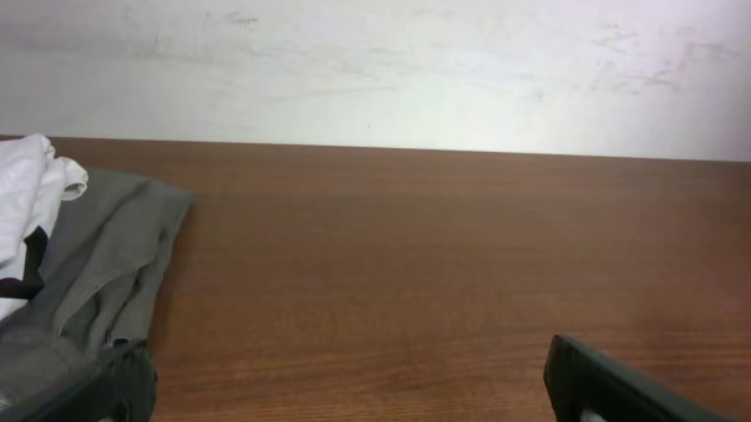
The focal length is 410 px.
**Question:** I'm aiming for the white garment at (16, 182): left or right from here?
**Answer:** left

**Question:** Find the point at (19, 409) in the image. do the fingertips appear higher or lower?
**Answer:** higher

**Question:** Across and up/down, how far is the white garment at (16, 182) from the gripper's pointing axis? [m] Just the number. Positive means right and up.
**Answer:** -0.242, -0.032

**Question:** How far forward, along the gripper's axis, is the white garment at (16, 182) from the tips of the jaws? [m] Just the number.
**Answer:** 0.197

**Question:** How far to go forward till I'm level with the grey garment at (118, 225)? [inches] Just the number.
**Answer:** 8.8

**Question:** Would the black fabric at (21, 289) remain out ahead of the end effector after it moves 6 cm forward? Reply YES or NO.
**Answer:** YES

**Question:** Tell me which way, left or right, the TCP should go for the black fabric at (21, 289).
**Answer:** left

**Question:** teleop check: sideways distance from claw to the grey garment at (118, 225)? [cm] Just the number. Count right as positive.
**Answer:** -19.5

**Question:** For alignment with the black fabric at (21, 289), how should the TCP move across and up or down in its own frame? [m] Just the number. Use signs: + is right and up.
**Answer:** -0.205, -0.078

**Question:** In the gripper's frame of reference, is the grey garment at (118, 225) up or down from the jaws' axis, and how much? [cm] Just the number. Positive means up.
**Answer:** -8.2

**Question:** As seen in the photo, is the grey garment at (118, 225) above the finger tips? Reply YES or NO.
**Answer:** YES

